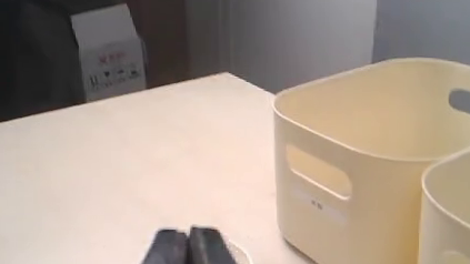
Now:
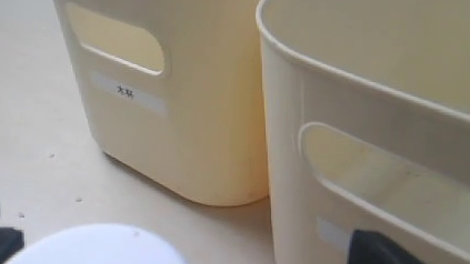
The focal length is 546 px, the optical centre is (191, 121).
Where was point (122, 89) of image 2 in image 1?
[315, 202]
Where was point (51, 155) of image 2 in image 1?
[249, 237]
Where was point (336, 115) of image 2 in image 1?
[466, 250]
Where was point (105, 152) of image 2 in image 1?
[286, 239]
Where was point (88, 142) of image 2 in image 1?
[274, 232]
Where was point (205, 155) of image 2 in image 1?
[368, 258]
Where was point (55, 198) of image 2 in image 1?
out of view
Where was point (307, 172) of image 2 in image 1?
out of view
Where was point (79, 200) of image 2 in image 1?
out of view
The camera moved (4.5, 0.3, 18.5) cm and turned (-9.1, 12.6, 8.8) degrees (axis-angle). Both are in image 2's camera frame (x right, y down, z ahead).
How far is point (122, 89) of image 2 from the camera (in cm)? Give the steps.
Same point in image 1: (315, 202)
Lens distortion: small
Corrected for the turn = (315, 202) rotated by (9.1, -12.6, -8.8) degrees = (196, 104)
Parallax in x = 196 - 122 = 74 px
Pixels from centre = 196 - 191 = 5 px
Depth = (focal length * move right - pixels from centre * move ahead) / parallax = (546 * 4.5 - 5 * 18.5) / 74 = (2457 - 92.5) / 74 = 2364.5 / 74 = 32.0 cm
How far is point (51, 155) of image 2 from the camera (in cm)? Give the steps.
Same point in image 1: (249, 237)
Lens distortion: small
Corrected for the turn = (249, 237) rotated by (9.1, -12.6, -8.8) degrees = (139, 148)
Parallax in x = 139 - 51 = 88 px
Pixels from centre = 139 - 191 = -52 px
Depth = (focal length * move right - pixels from centre * move ahead) / parallax = (546 * 4.5 - (-52) * 18.5) / 88 = (2457 - (-962)) / 88 = 3419 / 88 = 38.9 cm
